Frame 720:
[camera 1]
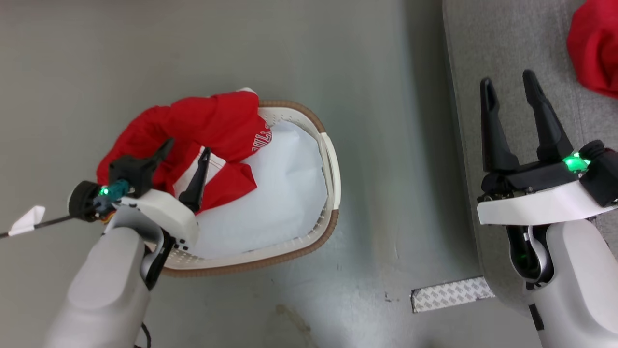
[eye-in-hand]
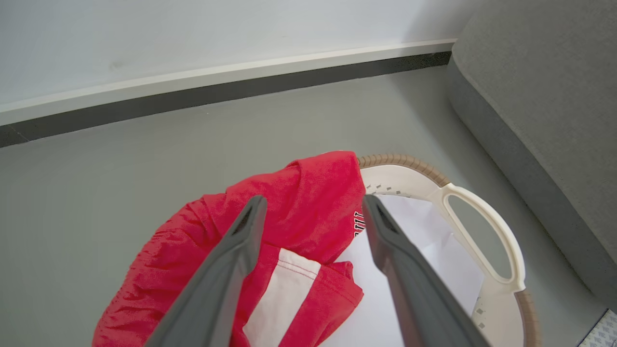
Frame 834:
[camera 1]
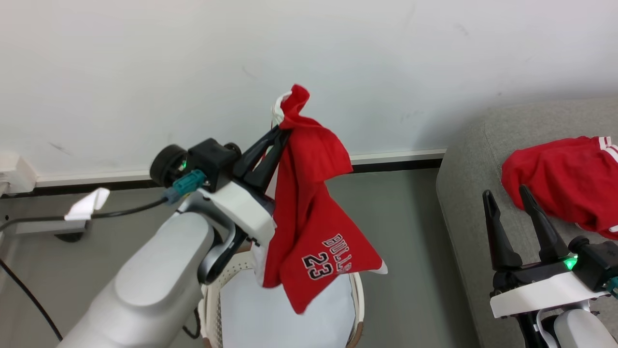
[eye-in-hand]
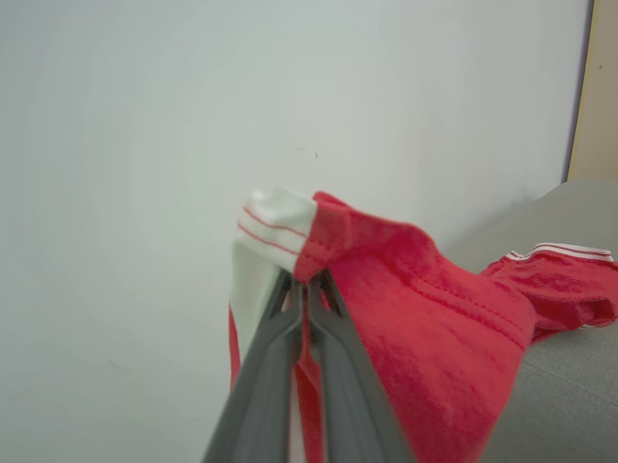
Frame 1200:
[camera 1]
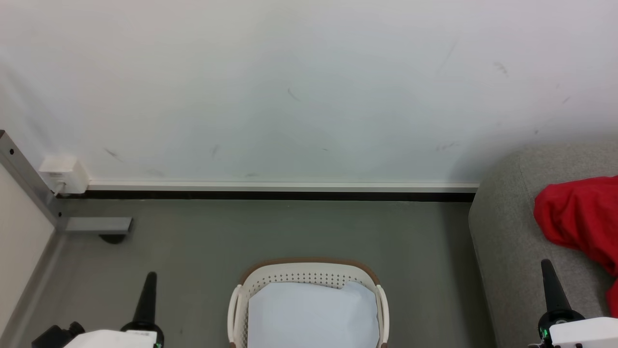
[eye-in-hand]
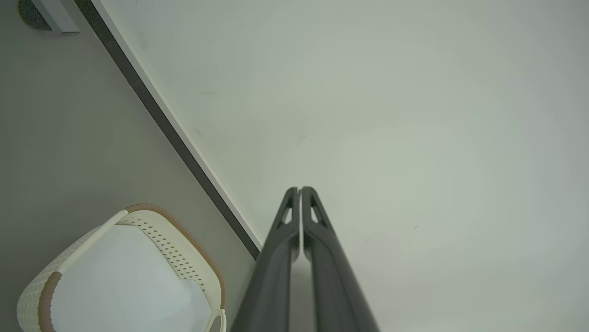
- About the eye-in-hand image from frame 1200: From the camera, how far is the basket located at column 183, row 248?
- 466 millimeters
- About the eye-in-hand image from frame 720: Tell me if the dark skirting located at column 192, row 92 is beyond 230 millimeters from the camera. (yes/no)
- yes
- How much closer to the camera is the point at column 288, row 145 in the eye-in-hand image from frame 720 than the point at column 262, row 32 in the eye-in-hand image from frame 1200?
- 73 millimeters
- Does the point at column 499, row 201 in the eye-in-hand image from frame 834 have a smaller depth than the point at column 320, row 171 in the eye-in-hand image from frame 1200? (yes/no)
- no
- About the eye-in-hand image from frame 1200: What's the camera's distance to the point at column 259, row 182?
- 701 millimeters
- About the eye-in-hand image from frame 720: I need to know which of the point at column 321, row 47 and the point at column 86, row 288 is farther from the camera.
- the point at column 321, row 47
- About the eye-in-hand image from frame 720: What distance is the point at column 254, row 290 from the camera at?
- 218 millimeters
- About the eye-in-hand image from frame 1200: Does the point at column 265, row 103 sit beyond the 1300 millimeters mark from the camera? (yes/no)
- no
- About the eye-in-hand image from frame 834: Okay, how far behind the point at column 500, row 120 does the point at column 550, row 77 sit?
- 166 millimeters
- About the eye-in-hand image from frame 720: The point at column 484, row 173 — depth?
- 462 millimeters
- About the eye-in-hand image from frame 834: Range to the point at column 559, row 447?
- 384 millimeters
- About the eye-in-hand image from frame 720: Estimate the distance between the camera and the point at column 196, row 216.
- 184 millimeters
